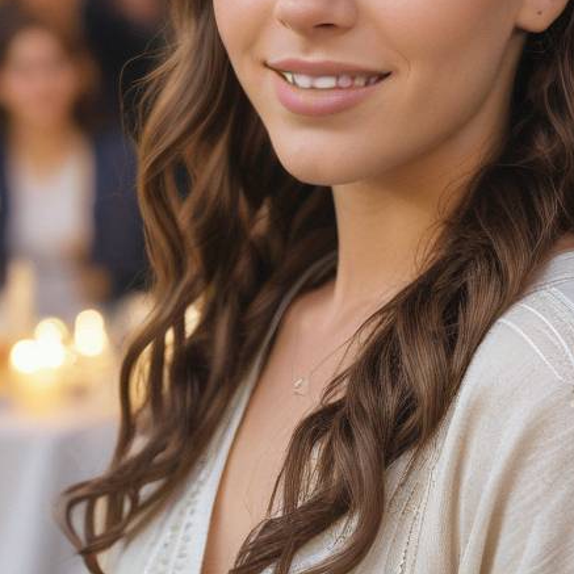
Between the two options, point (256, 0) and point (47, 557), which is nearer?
point (256, 0)

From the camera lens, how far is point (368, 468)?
4.78 ft

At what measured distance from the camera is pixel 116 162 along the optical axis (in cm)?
520

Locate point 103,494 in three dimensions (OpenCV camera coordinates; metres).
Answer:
(-0.18, 0.20, 1.84)

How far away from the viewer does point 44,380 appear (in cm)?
428

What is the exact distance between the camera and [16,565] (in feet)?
13.4

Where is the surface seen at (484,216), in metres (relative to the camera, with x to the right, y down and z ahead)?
(0.17, -0.06, 1.53)

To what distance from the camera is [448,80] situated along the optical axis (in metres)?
1.47

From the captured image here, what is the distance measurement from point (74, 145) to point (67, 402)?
1156 mm

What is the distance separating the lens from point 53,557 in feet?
13.5

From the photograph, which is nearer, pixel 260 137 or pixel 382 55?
pixel 382 55

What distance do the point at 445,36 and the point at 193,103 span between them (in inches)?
19.5

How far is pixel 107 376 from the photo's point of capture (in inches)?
181

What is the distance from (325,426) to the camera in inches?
61.5

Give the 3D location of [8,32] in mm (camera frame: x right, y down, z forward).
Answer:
(-790, -725, 5231)

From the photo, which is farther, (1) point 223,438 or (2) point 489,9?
(1) point 223,438

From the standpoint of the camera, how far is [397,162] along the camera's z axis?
1.50 meters

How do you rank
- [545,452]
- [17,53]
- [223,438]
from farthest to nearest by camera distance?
[17,53]
[223,438]
[545,452]

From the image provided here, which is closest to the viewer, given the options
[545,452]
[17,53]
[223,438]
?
[545,452]

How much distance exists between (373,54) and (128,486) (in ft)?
1.84

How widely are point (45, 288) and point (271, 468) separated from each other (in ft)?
12.3

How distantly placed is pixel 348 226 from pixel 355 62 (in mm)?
289

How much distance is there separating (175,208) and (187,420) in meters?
0.26
